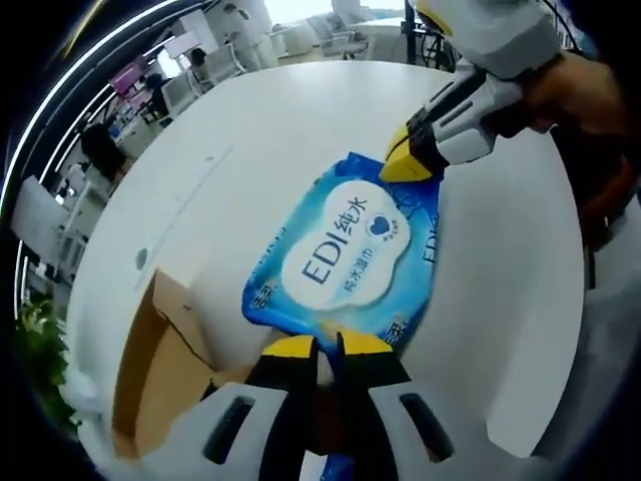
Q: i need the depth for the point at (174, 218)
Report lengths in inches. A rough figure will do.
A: about 11 inches
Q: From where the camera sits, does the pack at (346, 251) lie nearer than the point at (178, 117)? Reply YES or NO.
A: YES
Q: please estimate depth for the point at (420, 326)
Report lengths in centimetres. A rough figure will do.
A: about 15 centimetres
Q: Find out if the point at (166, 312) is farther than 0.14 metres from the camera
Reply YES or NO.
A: NO
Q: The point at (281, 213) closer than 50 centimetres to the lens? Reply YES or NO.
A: YES
